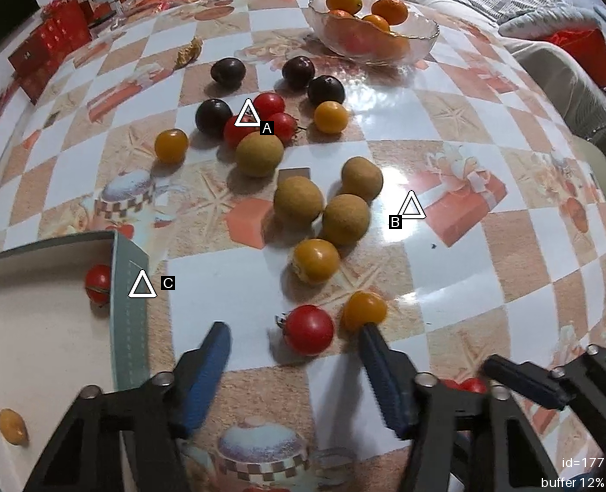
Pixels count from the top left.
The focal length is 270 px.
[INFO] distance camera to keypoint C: 12.3 cm
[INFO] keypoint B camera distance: 15.5 cm
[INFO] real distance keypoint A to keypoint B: 12.0 cm
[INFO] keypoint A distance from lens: 15.8 cm
